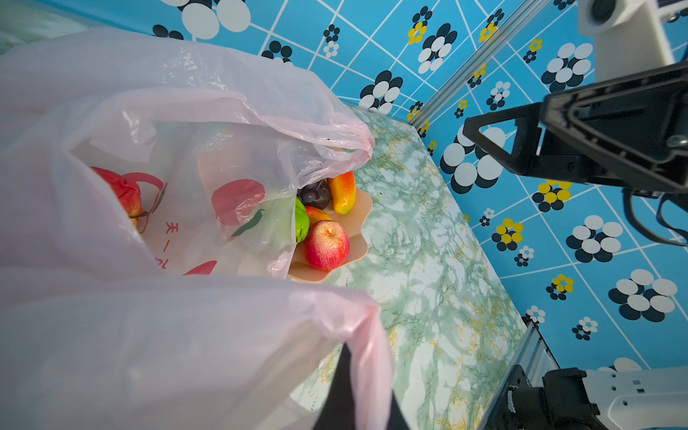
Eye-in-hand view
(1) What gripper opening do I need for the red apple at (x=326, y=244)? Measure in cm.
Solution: 5.5 centimetres
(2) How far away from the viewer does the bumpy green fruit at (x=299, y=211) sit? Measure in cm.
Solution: 28.3 centimetres
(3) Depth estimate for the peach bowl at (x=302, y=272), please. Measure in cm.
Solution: 28.6 centimetres
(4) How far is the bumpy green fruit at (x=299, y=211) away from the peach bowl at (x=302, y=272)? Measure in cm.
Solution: 6.9 centimetres
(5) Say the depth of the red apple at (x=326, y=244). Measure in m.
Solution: 0.288 metres
